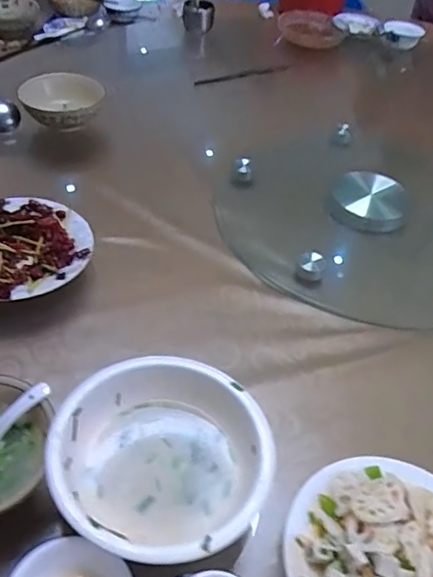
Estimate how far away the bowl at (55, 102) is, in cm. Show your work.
Endpoints: (16, 95), (105, 95)
Physical span ≈ 17.1 cm
Span in the image = 105 − 16 = 89 px
Focal length ≈ 530 px
Depth = focal length × physical span / span in the image = 530 × 17.1 / 89 = 101.8 cm
